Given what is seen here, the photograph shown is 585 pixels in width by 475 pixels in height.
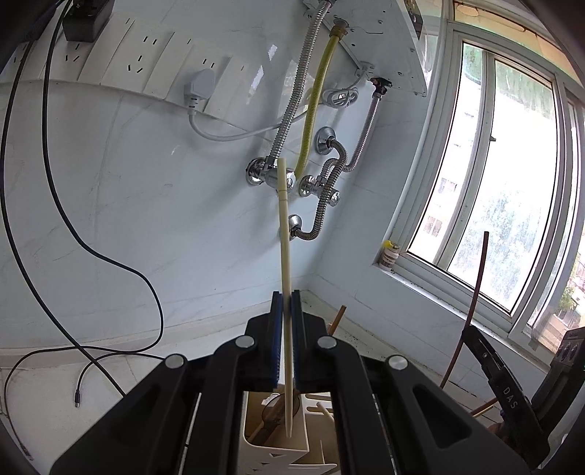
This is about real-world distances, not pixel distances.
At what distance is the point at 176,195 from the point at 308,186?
27.8cm

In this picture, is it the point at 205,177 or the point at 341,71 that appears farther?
the point at 341,71

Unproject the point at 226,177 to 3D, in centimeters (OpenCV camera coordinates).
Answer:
(-9.5, -10.2, 32.1)

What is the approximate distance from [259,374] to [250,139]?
0.33 meters

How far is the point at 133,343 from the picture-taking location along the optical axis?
0.984 ft

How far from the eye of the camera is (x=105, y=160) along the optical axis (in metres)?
0.18

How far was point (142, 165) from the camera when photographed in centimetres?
21.6

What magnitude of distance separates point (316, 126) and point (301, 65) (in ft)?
0.51

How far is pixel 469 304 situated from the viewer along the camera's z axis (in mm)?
482

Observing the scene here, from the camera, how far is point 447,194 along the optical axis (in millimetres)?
549

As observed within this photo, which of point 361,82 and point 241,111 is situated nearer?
point 241,111

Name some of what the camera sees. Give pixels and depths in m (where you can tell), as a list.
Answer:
- socket strip [146,61]
- white utensil holder [272,443]
- brown chopstick [476,292]: 0.168 m
- pale cream chopstick [283,234]

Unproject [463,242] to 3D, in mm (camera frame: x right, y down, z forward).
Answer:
(538, -8, 543)

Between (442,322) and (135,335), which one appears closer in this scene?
(135,335)

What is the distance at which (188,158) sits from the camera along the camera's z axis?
0.26 meters

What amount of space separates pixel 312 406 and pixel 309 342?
154 mm

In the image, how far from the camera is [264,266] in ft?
1.64

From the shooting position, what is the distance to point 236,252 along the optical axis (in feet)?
1.36
